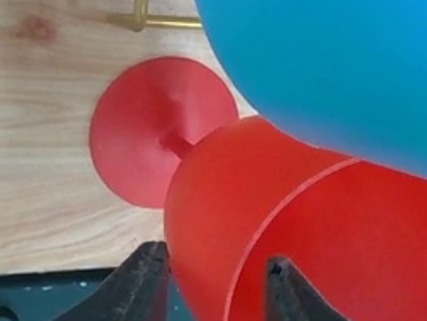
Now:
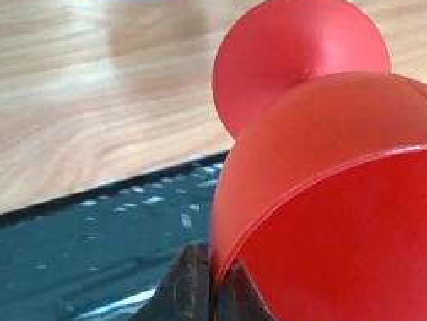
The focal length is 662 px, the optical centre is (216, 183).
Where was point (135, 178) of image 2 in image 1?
hidden
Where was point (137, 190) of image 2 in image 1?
hidden
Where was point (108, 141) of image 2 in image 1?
hidden
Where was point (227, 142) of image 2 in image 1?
hidden
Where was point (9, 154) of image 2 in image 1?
[121, 215]
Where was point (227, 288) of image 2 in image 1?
on the gripper
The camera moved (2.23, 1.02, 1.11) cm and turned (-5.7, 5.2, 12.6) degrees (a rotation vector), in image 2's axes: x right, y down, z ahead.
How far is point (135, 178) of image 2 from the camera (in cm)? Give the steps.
Same point in image 1: hidden, so can't triangulate
Estimated depth ≈ 34.9 cm
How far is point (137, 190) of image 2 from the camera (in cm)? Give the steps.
Same point in image 1: hidden, so can't triangulate
Estimated depth ≈ 34.9 cm
